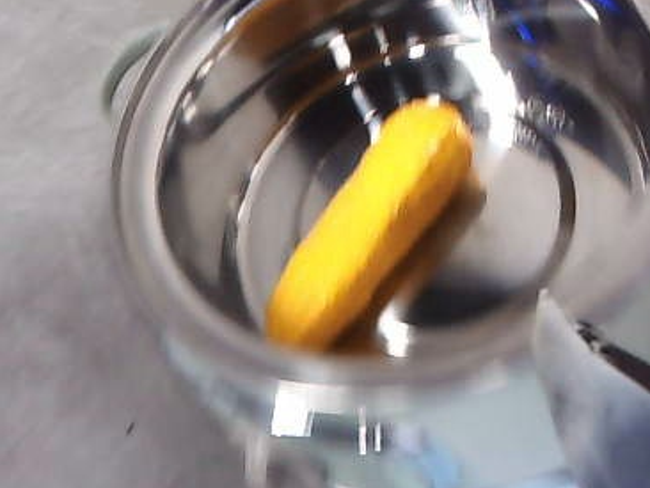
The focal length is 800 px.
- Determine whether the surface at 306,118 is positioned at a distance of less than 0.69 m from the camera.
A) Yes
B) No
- A
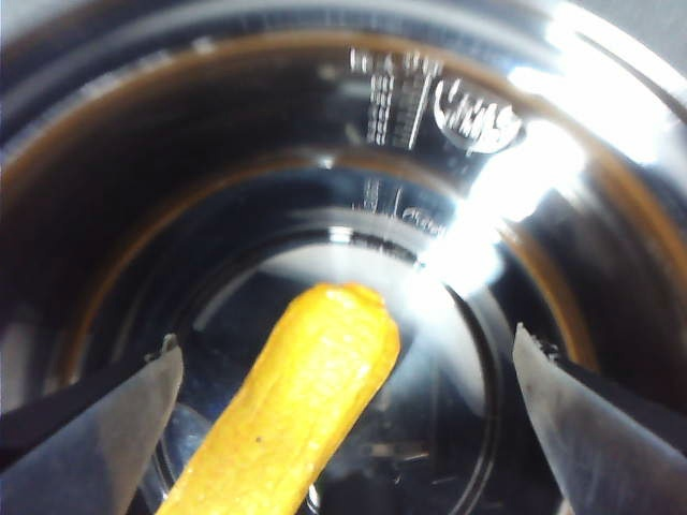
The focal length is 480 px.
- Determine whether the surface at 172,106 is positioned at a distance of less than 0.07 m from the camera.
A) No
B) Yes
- A
